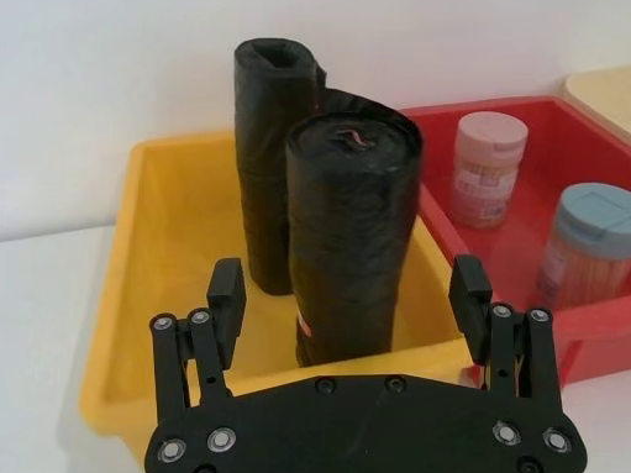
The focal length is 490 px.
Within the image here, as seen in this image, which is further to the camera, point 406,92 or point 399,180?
point 406,92

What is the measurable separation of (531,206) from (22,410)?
1.315ft

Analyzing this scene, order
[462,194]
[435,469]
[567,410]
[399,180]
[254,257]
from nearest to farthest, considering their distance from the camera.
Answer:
[435,469] → [399,180] → [567,410] → [254,257] → [462,194]

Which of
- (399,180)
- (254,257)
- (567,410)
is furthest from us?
(254,257)

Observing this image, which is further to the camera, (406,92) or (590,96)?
(590,96)

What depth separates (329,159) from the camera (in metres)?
0.163

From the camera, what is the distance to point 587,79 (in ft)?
1.513

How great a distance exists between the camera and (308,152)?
168mm

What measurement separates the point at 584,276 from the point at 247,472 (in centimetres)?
25.2

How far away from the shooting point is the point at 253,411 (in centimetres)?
11.3

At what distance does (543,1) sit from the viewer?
1.321 feet

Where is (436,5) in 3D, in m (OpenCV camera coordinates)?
(0.097, -0.184, 0.381)

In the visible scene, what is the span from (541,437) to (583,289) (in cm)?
21.6

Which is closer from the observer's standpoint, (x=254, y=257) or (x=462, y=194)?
(x=254, y=257)

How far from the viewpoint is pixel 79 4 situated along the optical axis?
0.308 metres

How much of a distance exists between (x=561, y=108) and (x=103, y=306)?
39.3cm

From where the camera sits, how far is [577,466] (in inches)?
3.87

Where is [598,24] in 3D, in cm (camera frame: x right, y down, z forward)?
(25.9, -19.5, 43.0)

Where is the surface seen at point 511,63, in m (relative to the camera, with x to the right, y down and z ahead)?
(0.179, -0.157, 0.432)

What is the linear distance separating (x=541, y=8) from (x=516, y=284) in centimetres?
24.3

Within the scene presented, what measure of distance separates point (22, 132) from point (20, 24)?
7.4 cm

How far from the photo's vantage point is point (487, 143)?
346 mm

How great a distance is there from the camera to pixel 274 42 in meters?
0.263
